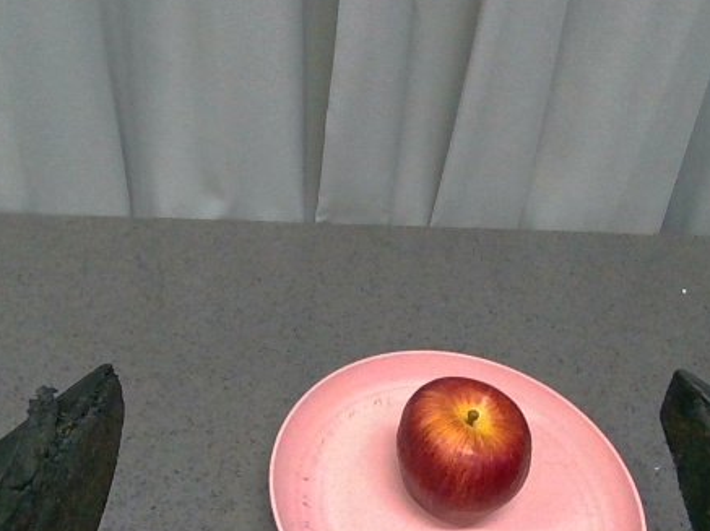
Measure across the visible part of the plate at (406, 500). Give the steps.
Real size ~ 22.2 cm
Edges: (272, 500), (639, 500)
Size in the image = 639 - 272 = 367 px
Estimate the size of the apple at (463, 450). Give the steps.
Real size ~ 8.5 cm
Edges: (463, 377), (463, 525)
Size in the image = 525 - 377 = 148 px
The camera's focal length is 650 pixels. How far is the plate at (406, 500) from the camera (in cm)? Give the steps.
Depth = focal length * real size / size in the image = 650 * 22.2 / 367 = 39.3 cm
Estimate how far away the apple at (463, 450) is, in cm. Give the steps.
Depth = focal length * real size / size in the image = 650 * 8.5 / 148 = 37.3 cm
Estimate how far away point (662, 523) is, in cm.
41.1
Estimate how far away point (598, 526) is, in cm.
38.9
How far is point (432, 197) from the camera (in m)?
0.704
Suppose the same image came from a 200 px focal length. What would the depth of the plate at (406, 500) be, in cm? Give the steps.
Depth = focal length * real size / size in the image = 200 * 22.2 / 367 = 12.1 cm
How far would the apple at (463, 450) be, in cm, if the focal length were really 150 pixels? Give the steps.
Depth = focal length * real size / size in the image = 150 * 8.5 / 148 = 8.6 cm
